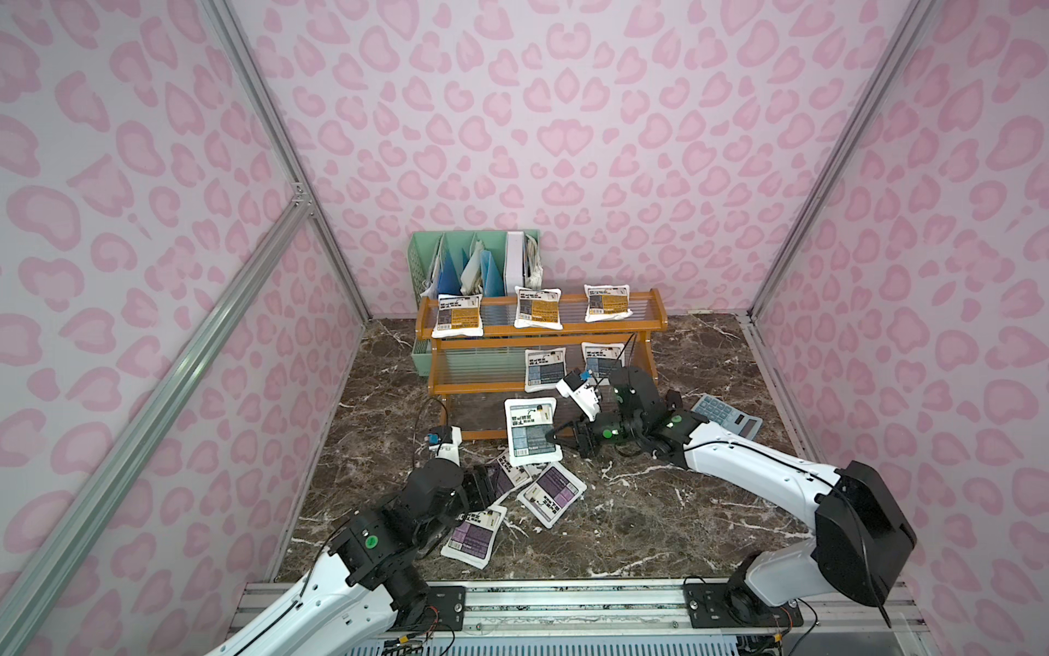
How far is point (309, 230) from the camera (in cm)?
99.9
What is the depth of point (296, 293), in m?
0.956
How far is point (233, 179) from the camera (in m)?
0.759
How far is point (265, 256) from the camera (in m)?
0.798
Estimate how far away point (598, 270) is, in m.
1.161
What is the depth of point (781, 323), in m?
1.168
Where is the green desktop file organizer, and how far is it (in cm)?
(488, 263), 99.1 cm
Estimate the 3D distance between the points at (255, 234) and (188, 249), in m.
0.160
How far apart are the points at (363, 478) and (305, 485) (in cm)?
15.6
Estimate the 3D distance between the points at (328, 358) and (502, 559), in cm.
69.8
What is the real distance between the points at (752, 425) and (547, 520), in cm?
52.0
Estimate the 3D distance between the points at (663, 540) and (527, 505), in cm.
28.6
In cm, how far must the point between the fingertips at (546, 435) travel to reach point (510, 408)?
8.5
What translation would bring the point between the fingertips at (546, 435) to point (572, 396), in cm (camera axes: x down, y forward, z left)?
-8.0, -5.1, -4.5
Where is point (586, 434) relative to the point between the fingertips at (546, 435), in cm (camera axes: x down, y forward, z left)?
-2.0, -8.1, -6.6
